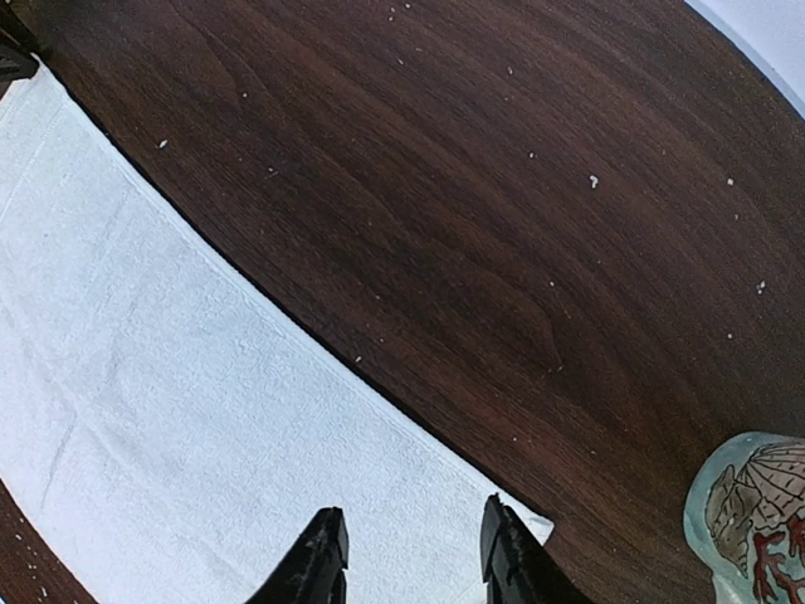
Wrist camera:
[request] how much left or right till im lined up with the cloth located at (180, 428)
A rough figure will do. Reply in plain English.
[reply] Taken left-right from the claw, the cloth located at (180, 428) is located 0.12 m to the left.
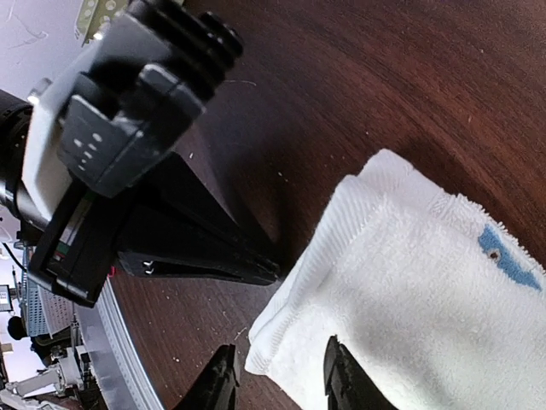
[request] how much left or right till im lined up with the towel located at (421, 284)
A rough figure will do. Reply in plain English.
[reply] Taken left-right from the claw, the towel is located 0.05 m to the right.
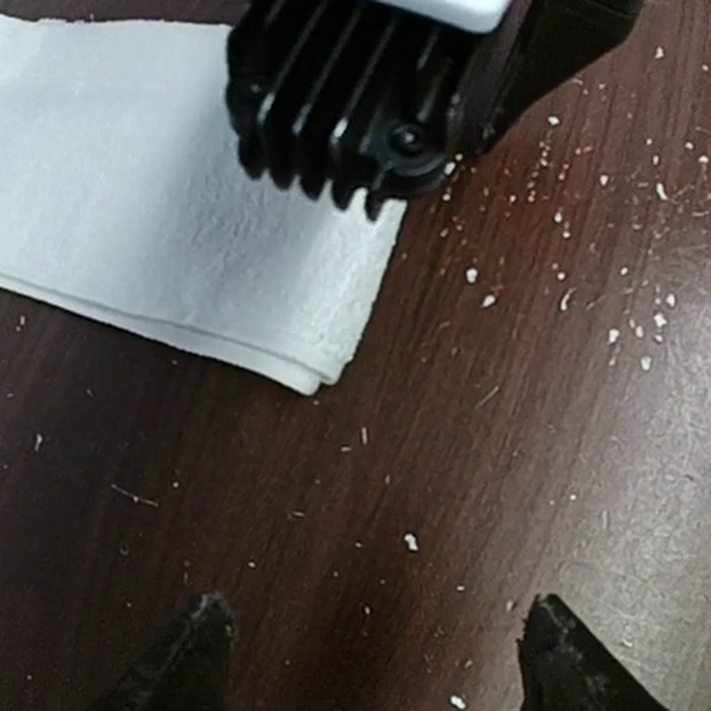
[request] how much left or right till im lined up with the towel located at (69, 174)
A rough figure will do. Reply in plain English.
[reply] Taken left-right from the claw, the towel is located 0.12 m to the left.
